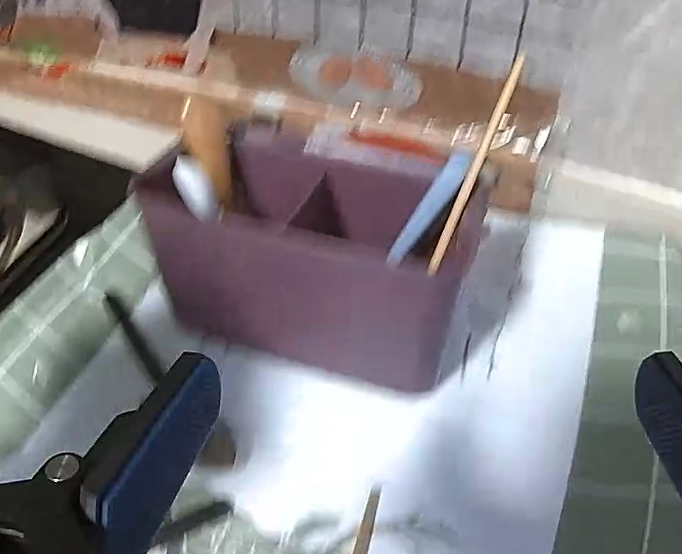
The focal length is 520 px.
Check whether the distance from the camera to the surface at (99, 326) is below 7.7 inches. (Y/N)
N.

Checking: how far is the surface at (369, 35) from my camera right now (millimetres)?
369 millimetres.

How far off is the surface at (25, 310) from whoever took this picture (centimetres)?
32.8 centimetres.

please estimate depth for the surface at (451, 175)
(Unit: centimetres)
27.2 centimetres.

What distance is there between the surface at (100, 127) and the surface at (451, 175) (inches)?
17.5 inches.

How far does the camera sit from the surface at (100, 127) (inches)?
20.9 inches.

